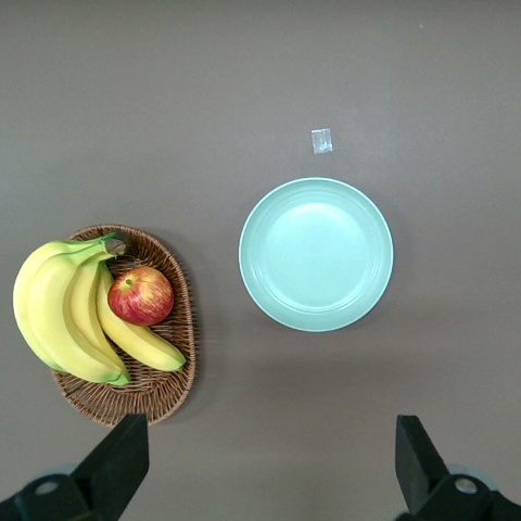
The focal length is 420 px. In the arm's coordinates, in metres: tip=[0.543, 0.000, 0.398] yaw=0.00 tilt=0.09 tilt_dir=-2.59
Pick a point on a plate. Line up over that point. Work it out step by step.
Plate: pixel (316, 243)
Where the gripper would land: (314, 272)
Error right in the image ≈ 0.003 m
Error up in the image ≈ 0.038 m
Image right, in the arm's axes = (cos(yaw), sin(yaw)) = (cos(0.00), sin(0.00)) = (1.000, 0.000)
Image up, in the arm's axes = (-sin(yaw), cos(yaw)) = (0.000, 1.000)
Move = error right · image right + error up · image up = 0.003 · (1.000, 0.000) + 0.038 · (0.000, 1.000) = (0.003, 0.038) m
Goal = tip + move = (0.543, 0.000) + (0.003, 0.038) = (0.546, 0.038) m
Distance to move = √(0.003² + 0.038²) = 0.038 m
Lined up before moving (within 0.02 m)? 0.038 ≥ 0.02, so no
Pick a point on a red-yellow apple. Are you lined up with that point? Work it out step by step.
Red-yellow apple: pixel (140, 295)
Where the gripper would land: (314, 272)
Error right in the image ≈ -0.209 m
Error up in the image ≈ -0.017 m
Image right, in the arm's axes = (cos(yaw), sin(yaw)) = (cos(0.00), sin(0.00)) = (1.000, 0.000)
Image up, in the arm's axes = (-sin(yaw), cos(yaw)) = (0.000, 1.000)
Move = error right · image right + error up · image up = -0.209 · (1.000, 0.000) + (-0.017) · (0.000, 1.000) = (-0.209, -0.017) m
Goal = tip + move = (0.543, 0.000) + (-0.209, -0.017) = (0.334, -0.017) m
Distance to move = √((-0.209)² + (-0.017)²) = 0.210 m
Lined up (within 0.02 m)? 0.210 ≥ 0.02, so no
